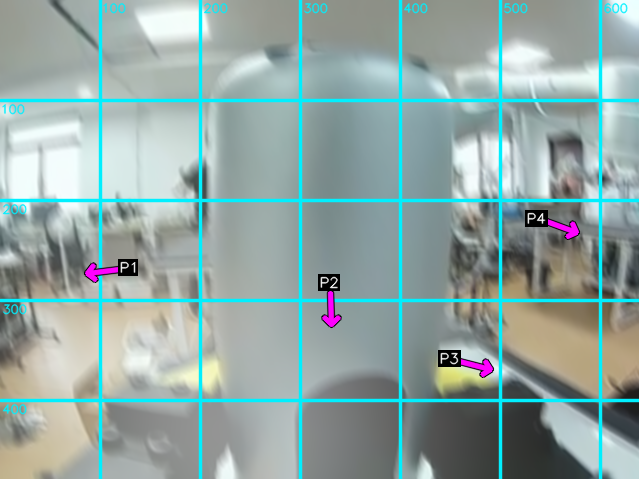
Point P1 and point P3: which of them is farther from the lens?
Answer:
Point P1.
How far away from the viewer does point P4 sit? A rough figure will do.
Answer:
2.4 m.
